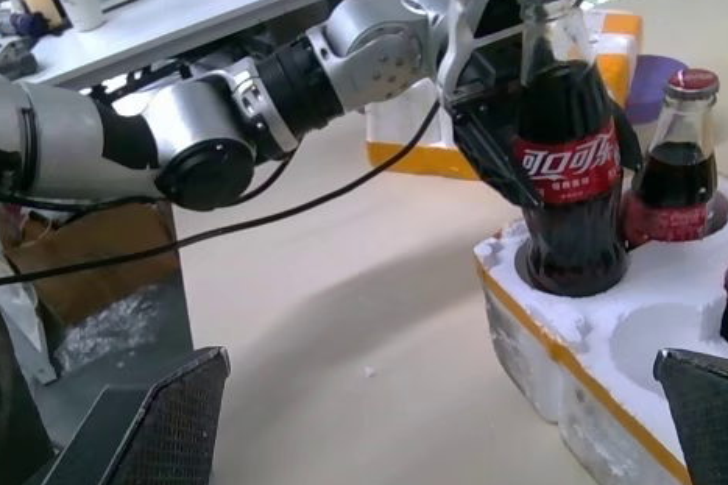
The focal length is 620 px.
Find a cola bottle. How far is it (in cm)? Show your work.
Location: (672, 203)
Edge pixels: (665, 86), (678, 240)
Span in pixels = √((678 − 665)² + (240 − 86)²) = 155 px
True span ≈ 9.3 cm
Depth = focal length × true span ÷ span in pixels = 620 × 9.3 ÷ 155 = 37.2 cm
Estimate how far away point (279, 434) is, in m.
0.45
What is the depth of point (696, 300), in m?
0.34
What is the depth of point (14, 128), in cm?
32.3
